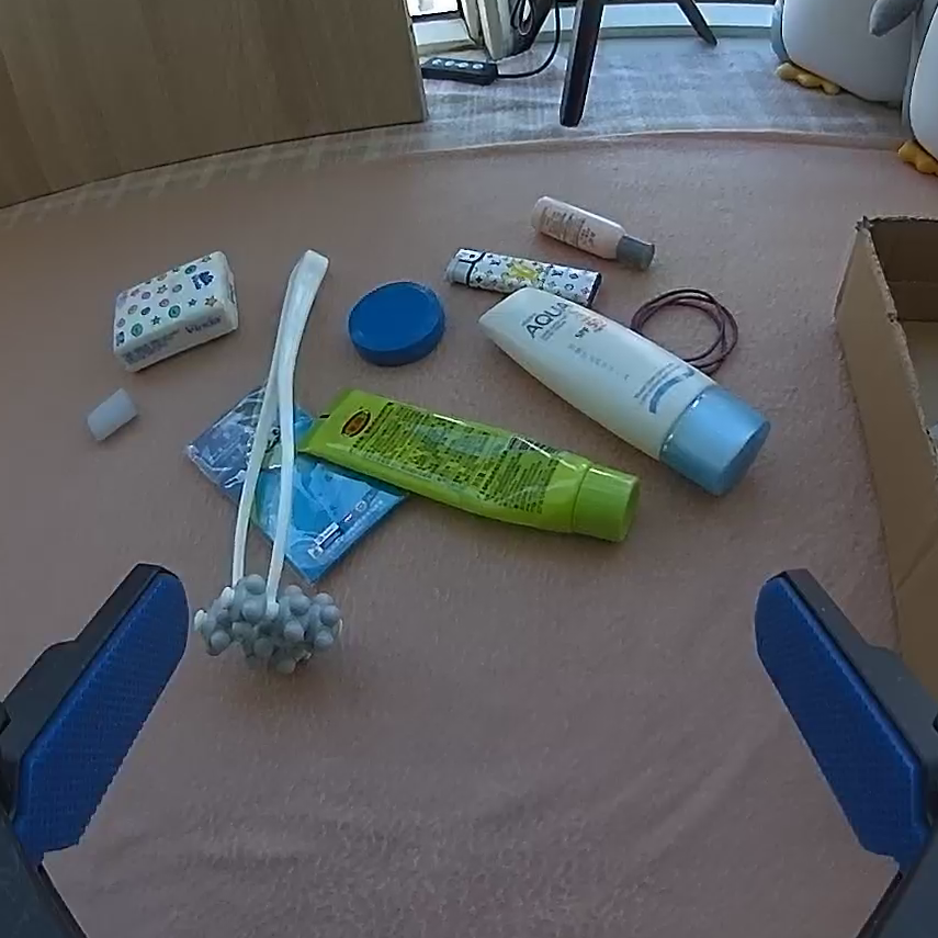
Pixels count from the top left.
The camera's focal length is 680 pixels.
Q1. need width of the blue round lid
(Unit: cm)
A1. 4.9 cm

Q2. Of the two, the blue packet and the blue round lid, which one is farther back?
A2. The blue round lid

Q3. Calculate the distance from the blue round lid seen at column 395, row 325 to the blue packet seen at column 340, row 504. (Unit: cm)
A3. 10.0 cm

